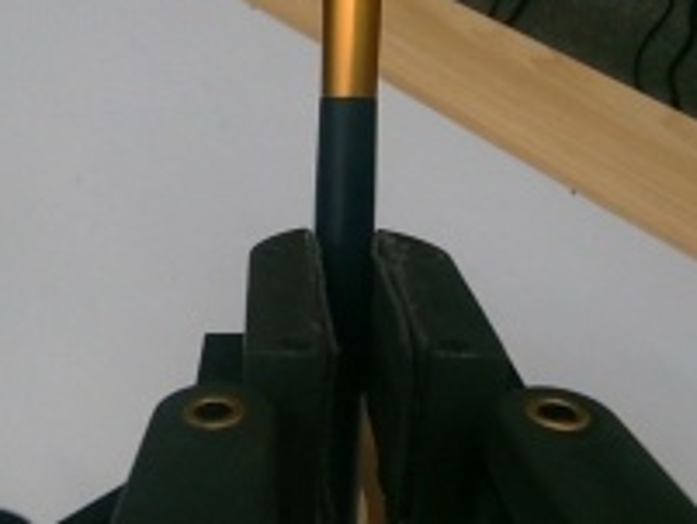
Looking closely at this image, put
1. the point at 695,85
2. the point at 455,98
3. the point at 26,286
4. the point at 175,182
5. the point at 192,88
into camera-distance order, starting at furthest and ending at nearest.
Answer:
1. the point at 695,85
2. the point at 455,98
3. the point at 192,88
4. the point at 175,182
5. the point at 26,286

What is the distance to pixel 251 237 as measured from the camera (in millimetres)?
323

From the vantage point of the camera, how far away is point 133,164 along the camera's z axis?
0.346 metres

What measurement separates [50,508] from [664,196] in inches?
11.83

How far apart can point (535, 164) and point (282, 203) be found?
0.129m

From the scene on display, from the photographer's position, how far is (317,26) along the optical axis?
1.437 feet

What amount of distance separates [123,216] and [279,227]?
0.070 meters

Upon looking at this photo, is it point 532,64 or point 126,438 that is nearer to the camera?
point 126,438

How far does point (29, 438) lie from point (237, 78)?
20.6cm

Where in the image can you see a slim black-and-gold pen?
[348,57]

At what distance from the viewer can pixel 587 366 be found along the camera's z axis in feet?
0.955

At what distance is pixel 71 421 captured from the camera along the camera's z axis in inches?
10.64

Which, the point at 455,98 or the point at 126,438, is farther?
the point at 455,98

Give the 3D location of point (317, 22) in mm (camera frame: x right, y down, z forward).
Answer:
(-19, -138, 439)

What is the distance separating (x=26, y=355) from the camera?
0.286 meters

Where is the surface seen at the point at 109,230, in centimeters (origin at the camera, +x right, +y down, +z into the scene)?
(-10.5, -1.4, 32.3)

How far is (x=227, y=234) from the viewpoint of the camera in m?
0.324

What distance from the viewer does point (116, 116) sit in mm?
366
